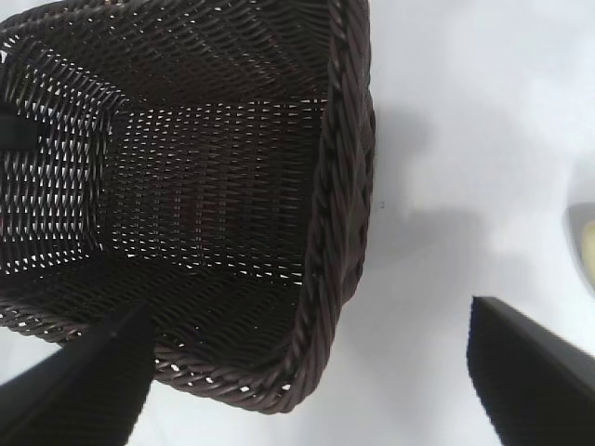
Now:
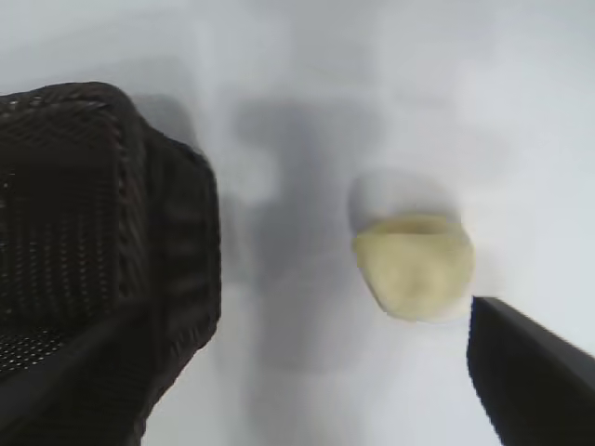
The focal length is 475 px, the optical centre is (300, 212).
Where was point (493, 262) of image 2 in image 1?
out of view
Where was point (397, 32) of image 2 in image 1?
out of view
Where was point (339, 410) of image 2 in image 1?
hidden
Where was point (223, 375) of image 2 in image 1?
[360, 353]
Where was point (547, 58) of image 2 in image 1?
out of view
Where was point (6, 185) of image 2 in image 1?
[144, 111]
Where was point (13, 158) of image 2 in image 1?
[169, 80]
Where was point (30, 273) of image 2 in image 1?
[155, 206]
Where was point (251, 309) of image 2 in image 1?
[407, 286]
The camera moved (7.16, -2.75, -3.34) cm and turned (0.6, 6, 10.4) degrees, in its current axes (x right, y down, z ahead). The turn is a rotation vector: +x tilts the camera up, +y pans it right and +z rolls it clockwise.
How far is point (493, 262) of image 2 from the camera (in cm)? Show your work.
Match in image 1: out of view, so can't triangulate
Estimated depth: about 24.7 cm
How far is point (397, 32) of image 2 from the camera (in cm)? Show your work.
Match in image 1: out of view, so can't triangulate
Estimated depth: about 28.0 cm
